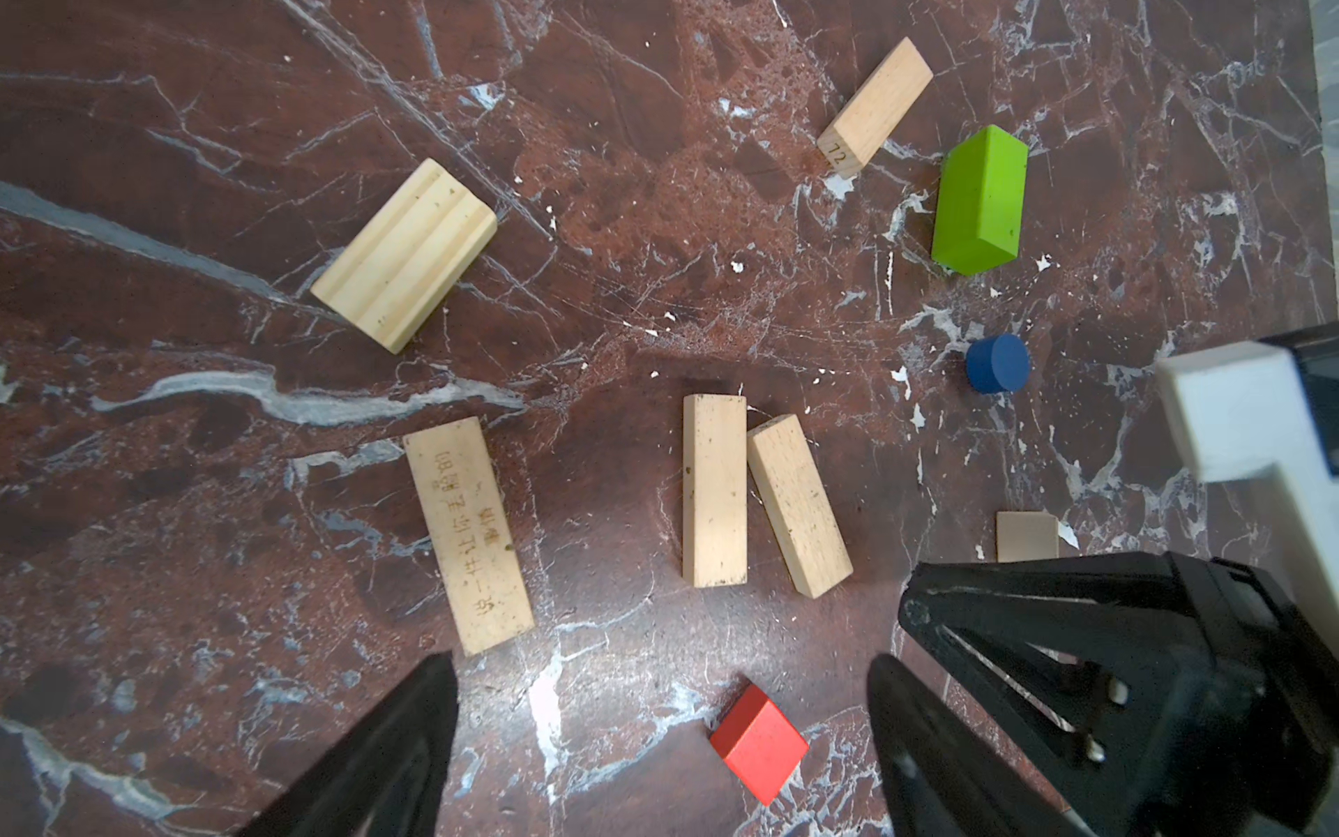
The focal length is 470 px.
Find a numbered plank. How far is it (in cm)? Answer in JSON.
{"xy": [448, 455], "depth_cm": 16.6}
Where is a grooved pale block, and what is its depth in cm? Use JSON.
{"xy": [392, 274], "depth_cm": 16.3}
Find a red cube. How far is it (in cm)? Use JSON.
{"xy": [760, 745], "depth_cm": 19.9}
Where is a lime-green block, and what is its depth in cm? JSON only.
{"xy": [978, 216], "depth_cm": 24.2}
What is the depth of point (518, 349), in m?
0.189
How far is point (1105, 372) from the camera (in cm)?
31.4
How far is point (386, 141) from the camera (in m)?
0.177
